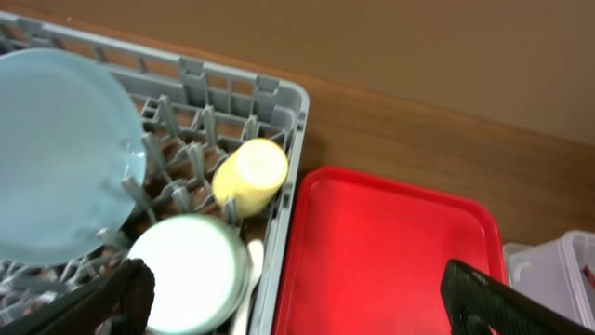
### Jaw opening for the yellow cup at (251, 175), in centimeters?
8.7 cm

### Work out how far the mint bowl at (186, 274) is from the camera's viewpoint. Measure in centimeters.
26.4 cm

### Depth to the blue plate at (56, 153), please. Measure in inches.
10.8 in

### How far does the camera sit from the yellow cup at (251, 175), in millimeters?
304 mm

